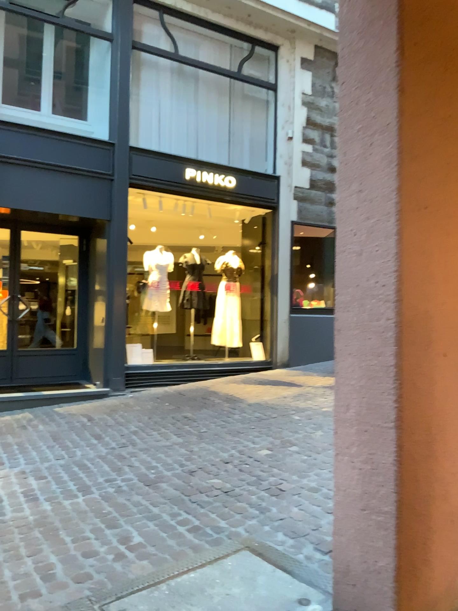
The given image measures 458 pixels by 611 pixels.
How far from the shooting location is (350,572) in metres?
1.82

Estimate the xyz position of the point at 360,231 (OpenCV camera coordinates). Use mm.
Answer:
(480, -244, 1855)

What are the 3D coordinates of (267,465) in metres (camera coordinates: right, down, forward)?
(0.27, 1.17, 3.58)

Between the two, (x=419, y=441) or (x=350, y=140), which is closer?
(x=419, y=441)

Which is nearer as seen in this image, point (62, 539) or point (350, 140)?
point (350, 140)

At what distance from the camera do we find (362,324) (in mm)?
1826

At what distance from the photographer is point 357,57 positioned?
189 centimetres

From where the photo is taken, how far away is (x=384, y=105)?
179 cm

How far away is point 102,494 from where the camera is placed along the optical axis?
321 centimetres

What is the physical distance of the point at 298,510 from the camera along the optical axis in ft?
9.22

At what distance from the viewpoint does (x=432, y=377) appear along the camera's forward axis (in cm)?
174

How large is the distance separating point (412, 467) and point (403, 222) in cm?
85

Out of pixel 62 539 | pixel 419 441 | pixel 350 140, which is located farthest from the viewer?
pixel 62 539

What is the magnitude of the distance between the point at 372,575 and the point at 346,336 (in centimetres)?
83

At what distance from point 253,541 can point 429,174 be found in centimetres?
186

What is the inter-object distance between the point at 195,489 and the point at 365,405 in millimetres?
1762

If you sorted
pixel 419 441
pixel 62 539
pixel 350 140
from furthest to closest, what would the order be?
pixel 62 539
pixel 350 140
pixel 419 441

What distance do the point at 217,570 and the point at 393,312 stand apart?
1407 mm

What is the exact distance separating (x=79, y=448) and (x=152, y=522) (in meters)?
1.71

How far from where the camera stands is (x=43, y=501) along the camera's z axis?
3152mm

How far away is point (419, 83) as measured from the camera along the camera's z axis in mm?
1809

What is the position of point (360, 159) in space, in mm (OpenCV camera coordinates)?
(483, -507, 1868)
